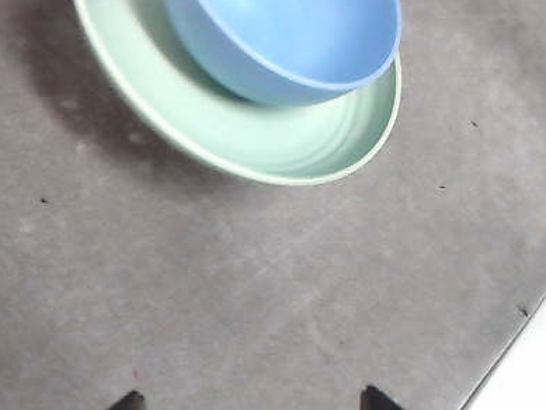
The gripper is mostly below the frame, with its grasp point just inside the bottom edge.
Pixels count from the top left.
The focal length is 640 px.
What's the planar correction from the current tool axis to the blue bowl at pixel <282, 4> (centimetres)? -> 1.8 centimetres right, 7.8 centimetres up
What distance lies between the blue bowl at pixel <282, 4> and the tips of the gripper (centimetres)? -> 37.1 centimetres
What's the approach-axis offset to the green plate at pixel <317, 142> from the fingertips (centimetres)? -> 31.6 centimetres
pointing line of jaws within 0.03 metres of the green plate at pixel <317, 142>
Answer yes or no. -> No
